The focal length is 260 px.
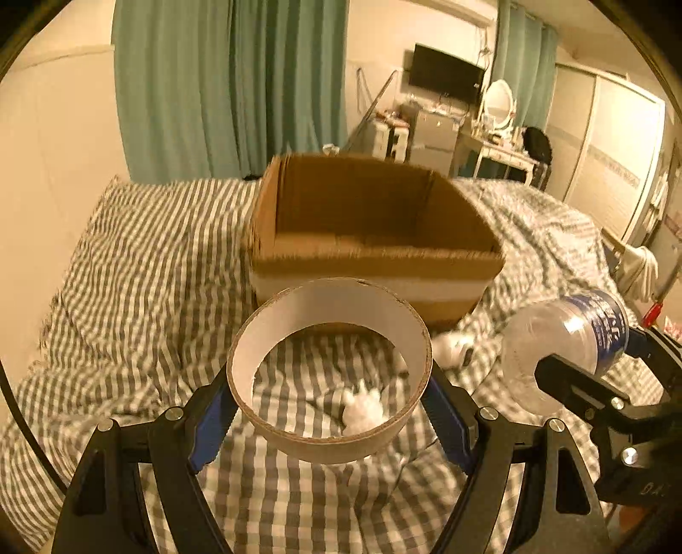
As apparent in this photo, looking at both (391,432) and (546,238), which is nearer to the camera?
(391,432)

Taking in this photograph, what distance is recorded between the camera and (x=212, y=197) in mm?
541

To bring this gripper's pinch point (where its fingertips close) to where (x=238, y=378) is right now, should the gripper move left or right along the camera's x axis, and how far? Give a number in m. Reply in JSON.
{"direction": "left", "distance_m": 0.037}

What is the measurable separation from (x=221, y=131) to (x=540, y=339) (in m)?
2.035

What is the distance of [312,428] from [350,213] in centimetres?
34.4

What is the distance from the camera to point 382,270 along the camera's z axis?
232 mm

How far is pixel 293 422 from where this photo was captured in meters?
0.231

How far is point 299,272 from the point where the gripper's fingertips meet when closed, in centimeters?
10.8

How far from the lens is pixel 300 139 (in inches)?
75.95

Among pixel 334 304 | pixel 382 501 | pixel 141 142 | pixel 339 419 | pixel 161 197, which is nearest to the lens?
pixel 334 304

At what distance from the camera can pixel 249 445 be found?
187mm

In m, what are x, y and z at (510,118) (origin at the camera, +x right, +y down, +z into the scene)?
(1.820, -1.749, 1.736)

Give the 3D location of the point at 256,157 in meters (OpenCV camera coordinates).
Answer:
(-0.678, -1.222, 2.114)

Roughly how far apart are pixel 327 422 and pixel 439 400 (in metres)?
0.191

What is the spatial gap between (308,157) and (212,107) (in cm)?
152.8

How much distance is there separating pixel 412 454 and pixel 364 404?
7.9 centimetres

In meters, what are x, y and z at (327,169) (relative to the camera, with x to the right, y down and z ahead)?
(-0.004, -0.191, 0.381)

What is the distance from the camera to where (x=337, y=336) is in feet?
1.071

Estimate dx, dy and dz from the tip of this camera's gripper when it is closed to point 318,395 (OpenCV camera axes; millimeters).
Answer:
(-13, 79, 143)

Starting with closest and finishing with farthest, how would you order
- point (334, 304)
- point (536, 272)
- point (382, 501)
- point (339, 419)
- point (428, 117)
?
point (334, 304)
point (382, 501)
point (339, 419)
point (536, 272)
point (428, 117)

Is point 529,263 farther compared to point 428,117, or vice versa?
point 428,117

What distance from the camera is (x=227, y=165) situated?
5.722 feet

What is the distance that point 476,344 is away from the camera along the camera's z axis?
31.5cm

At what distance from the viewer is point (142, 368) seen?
0.266 m

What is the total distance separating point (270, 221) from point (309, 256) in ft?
0.594

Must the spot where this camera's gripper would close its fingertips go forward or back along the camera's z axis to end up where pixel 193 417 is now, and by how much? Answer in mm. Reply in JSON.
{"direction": "back", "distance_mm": 60}
